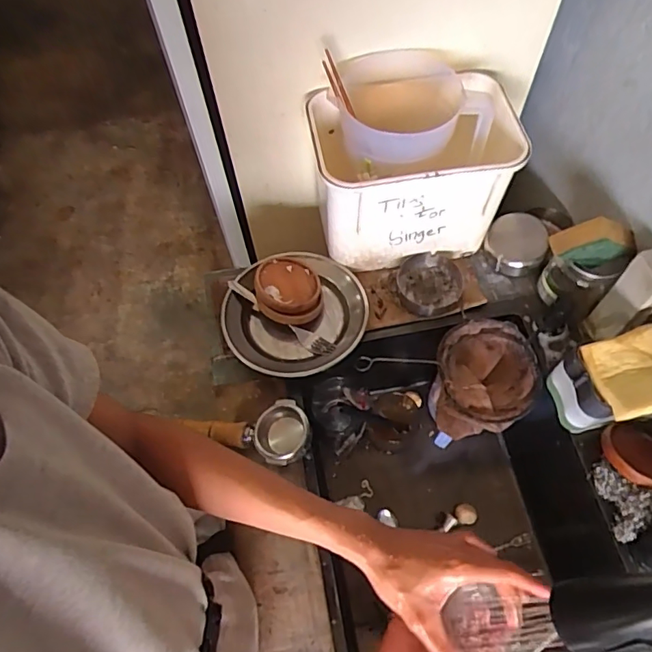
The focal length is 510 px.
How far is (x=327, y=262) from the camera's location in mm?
792

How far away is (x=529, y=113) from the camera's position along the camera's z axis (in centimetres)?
85.1

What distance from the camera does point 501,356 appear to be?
747mm

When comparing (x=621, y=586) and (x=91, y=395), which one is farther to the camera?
(x=91, y=395)

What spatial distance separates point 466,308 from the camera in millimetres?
779

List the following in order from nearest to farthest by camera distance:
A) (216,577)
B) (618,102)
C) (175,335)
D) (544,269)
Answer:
(216,577) < (618,102) < (544,269) < (175,335)

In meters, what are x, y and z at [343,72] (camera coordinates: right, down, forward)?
(0.024, -0.354, 0.708)

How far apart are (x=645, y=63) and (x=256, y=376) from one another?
64.8 cm

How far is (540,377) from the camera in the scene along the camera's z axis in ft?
2.345

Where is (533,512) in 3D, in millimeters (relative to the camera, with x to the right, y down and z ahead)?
(386, 348, 946)

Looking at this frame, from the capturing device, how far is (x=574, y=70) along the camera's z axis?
0.754m

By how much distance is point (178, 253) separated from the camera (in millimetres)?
2100

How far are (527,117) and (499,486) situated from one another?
30.52 inches

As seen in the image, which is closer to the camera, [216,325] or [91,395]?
[91,395]

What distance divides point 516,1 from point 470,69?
0.155 meters

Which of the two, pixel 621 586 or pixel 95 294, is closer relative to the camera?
pixel 621 586

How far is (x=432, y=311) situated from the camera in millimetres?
770

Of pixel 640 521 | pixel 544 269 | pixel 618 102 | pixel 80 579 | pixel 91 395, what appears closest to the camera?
pixel 80 579

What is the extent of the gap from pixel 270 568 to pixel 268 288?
37.1 cm

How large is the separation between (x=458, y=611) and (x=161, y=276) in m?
1.770

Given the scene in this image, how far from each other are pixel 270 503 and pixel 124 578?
18.7 cm

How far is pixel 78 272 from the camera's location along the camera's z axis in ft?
6.855

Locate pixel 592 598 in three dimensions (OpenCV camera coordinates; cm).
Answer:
(19.2, 19.5, 36.5)
